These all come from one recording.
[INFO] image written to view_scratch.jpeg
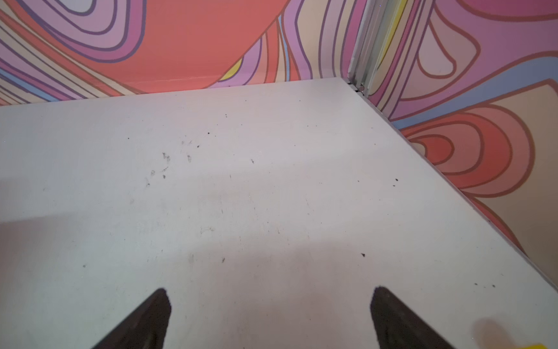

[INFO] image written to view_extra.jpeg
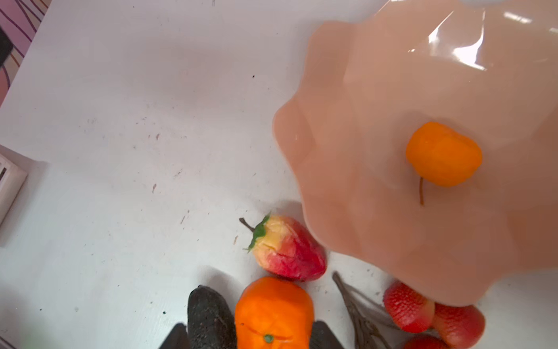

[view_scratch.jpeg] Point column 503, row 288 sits eighteen centimetres from the camera.
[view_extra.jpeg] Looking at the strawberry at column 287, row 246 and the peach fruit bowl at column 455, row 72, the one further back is the peach fruit bowl.
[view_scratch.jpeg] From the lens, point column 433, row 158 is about thirty-four centimetres away.
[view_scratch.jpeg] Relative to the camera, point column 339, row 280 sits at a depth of seventeen centimetres.
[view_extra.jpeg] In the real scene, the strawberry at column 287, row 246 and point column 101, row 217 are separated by twenty-five centimetres, point to point.
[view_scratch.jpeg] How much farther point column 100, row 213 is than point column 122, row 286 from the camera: four centimetres.
